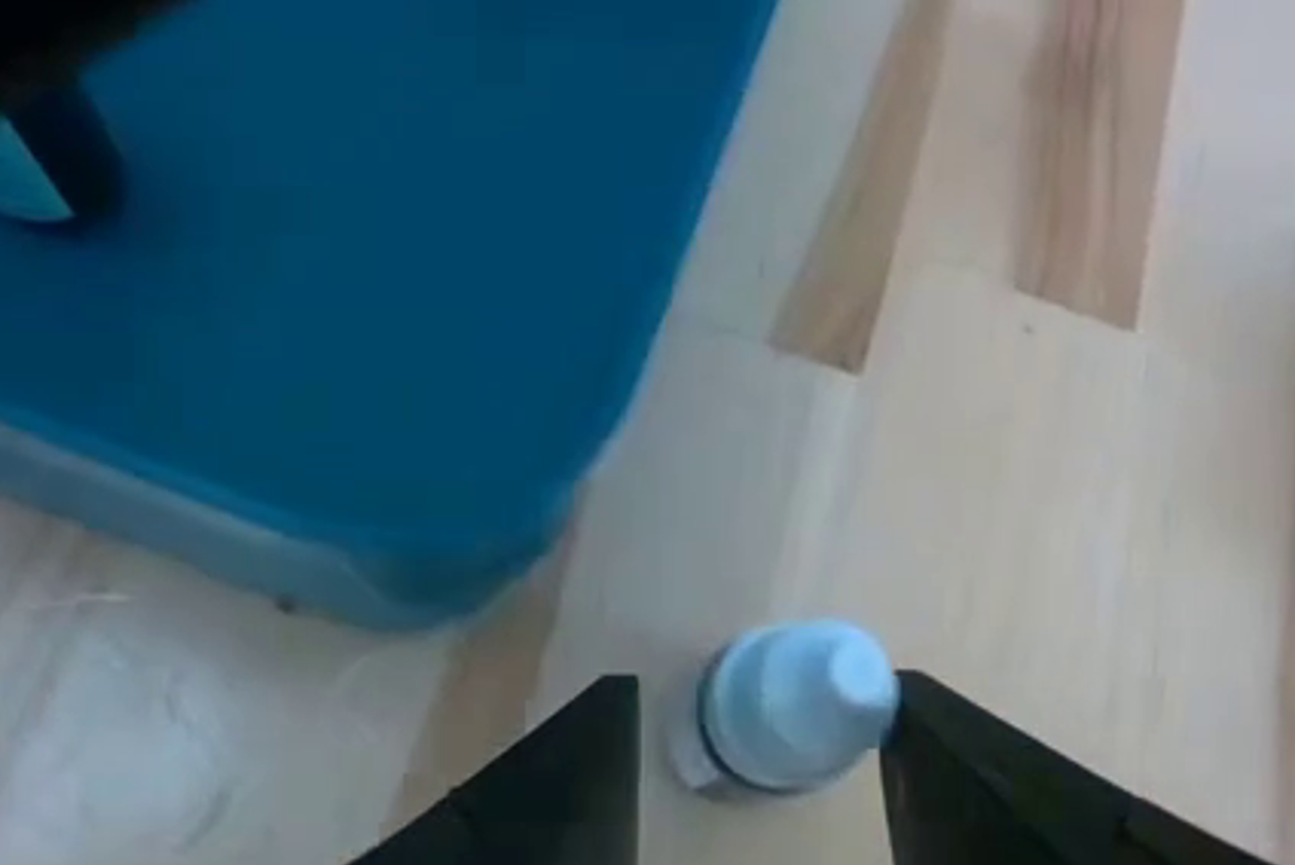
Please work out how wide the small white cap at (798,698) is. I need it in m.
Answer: Around 0.018 meters
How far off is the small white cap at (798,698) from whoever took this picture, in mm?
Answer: Around 104 millimeters
